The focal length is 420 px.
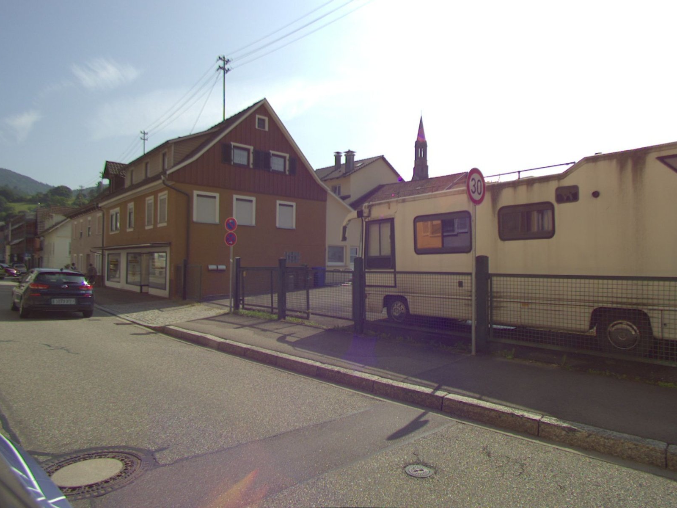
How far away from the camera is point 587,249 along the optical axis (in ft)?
21.8

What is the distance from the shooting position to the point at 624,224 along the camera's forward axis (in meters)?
6.20

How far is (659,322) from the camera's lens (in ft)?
19.4

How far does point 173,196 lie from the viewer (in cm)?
1880

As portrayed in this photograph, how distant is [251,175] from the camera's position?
21184 mm

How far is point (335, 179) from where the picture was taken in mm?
39480

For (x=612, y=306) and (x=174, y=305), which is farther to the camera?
(x=174, y=305)

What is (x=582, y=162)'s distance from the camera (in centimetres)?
664

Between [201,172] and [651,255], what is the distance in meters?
17.8

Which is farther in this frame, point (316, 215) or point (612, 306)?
point (316, 215)

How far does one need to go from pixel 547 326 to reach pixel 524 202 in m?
2.14

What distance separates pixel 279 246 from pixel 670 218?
18165 millimetres

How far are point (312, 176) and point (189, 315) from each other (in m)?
12.1

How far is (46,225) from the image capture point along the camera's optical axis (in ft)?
173

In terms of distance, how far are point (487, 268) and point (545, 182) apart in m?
1.85

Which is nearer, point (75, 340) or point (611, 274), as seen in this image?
point (611, 274)

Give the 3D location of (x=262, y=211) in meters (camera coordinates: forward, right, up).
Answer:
(21.60, -3.83, 2.12)

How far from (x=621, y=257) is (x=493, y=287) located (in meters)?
1.94

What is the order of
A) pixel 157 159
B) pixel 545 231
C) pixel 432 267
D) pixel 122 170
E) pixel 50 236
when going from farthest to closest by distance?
pixel 50 236 > pixel 122 170 > pixel 157 159 > pixel 432 267 > pixel 545 231

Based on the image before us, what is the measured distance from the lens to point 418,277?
9123mm

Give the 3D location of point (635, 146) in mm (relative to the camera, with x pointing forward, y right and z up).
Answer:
(6097, 4426, 1562)

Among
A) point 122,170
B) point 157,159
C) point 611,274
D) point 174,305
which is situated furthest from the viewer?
point 122,170

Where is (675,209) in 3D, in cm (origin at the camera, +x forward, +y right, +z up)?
(575, 476, 60)
